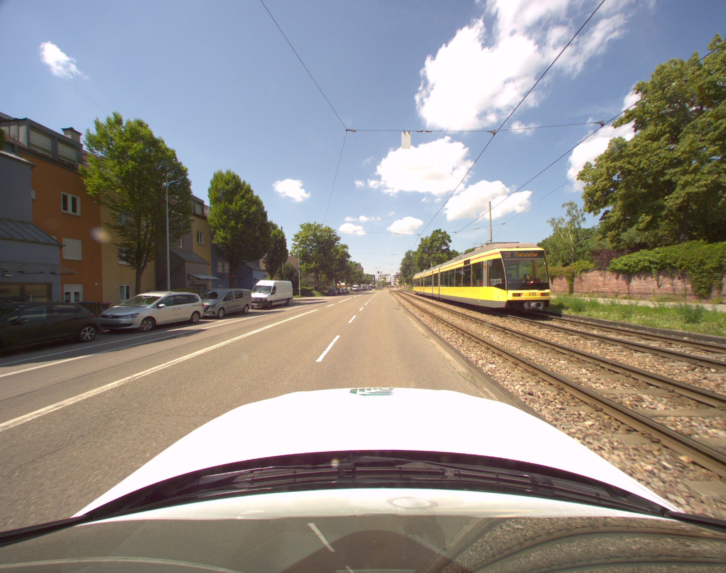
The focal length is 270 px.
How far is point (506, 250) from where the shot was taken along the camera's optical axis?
1174cm

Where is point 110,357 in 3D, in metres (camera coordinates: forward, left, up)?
(6.61, 6.28, -1.74)

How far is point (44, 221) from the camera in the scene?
15.0 metres

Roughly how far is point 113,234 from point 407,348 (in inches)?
897

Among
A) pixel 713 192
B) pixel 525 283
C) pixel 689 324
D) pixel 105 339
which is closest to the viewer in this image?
pixel 689 324

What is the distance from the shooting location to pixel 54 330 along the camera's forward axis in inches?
340

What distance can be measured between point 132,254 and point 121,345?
12.0 metres

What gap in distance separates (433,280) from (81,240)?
26.7m

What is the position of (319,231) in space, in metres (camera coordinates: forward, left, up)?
(53.95, 9.59, 10.41)

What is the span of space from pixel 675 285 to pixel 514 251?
10.4 m

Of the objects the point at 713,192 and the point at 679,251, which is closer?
the point at 679,251

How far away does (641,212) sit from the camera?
16465 millimetres

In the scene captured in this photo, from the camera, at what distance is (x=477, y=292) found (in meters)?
14.2

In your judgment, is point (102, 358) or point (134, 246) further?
point (134, 246)

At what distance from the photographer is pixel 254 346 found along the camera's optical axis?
7.17 m

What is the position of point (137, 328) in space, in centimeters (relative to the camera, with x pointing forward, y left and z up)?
(1159, 986, -185)

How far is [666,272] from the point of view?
1489 cm

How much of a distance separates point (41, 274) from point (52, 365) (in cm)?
1093

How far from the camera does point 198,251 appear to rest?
27.3m

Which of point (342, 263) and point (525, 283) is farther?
point (342, 263)

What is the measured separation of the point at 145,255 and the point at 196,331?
37.0 feet

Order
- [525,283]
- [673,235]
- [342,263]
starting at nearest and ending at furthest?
[525,283] < [673,235] < [342,263]

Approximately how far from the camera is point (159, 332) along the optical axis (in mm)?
11712
